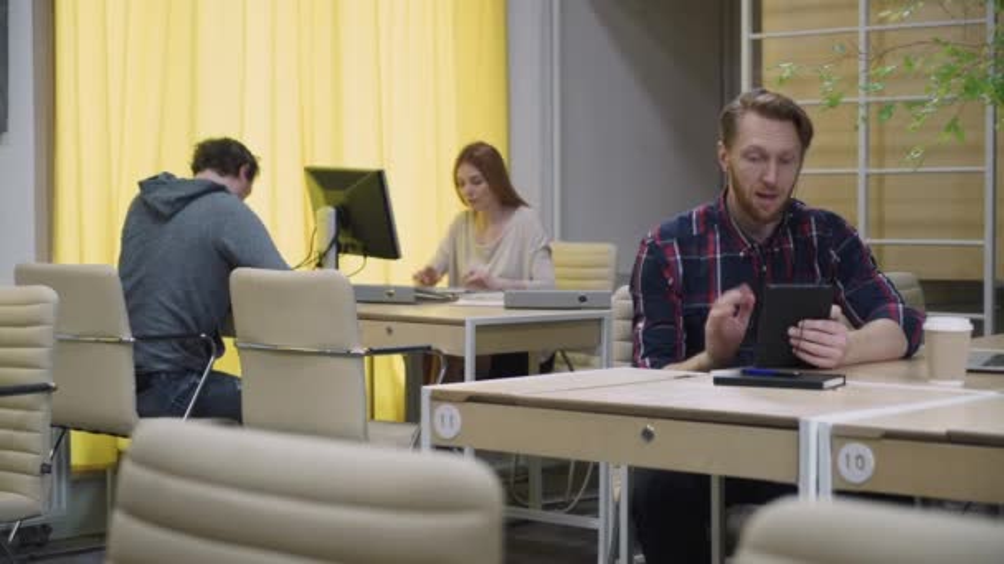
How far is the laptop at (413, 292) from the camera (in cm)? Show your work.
Edge pixels: (353, 292), (461, 294)
Real size ≈ 36.5 cm
Size in the image = √((461 - 353)² + (294 - 292)²) = 108 px
Focal length ≈ 1520 px
Depth = focal length × real size / size in the image = 1520 × 36.5 / 108 = 513.7 cm
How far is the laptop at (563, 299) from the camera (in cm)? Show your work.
Edge pixels: (503, 299), (611, 299)
Real size ≈ 35.2 cm
Size in the image = 611 - 503 = 108 px
Depth = focal length × real size / size in the image = 1520 × 35.2 / 108 = 495.4 cm
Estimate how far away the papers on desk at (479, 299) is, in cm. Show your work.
Edge pixels: (454, 302), (504, 302)
Real size ≈ 17.6 cm
Size in the image = 504 - 454 = 50 px
Depth = focal length × real size / size in the image = 1520 × 17.6 / 50 = 535.0 cm
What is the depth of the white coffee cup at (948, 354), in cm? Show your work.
Edge pixels: (948, 315), (949, 384)
Real size ≈ 12.6 cm
Size in the image = √((949 - 948)² + (384 - 315)²) = 69 px
Depth = focal length × real size / size in the image = 1520 × 12.6 / 69 = 277.6 cm
